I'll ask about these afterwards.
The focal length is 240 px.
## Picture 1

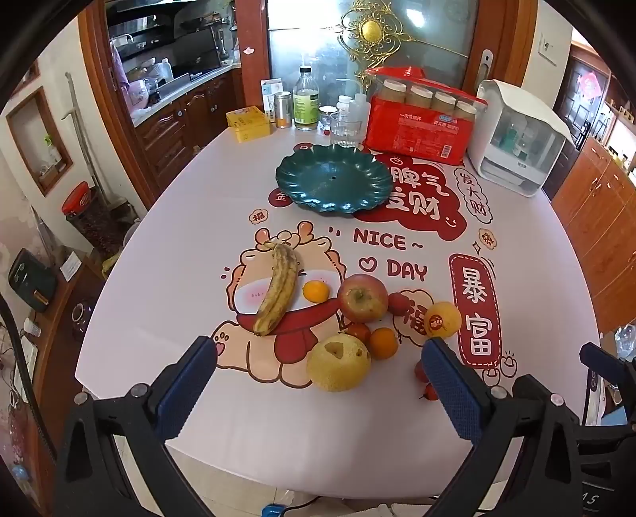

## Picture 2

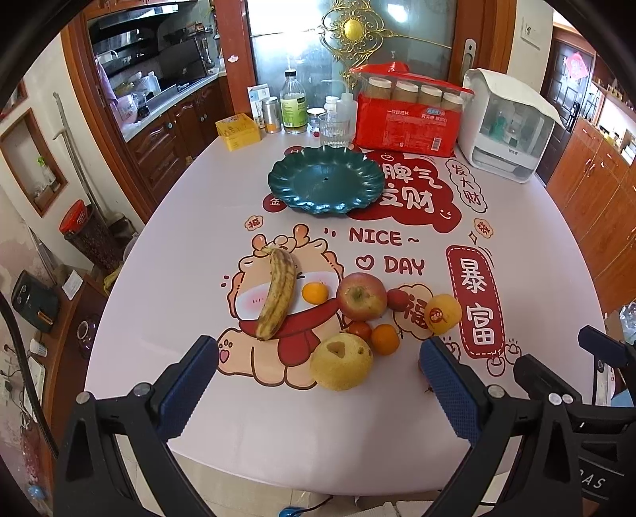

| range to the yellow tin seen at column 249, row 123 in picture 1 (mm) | 583 |
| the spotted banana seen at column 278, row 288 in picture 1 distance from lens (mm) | 320 |
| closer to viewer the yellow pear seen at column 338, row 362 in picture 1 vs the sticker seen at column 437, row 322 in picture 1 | yellow pear |
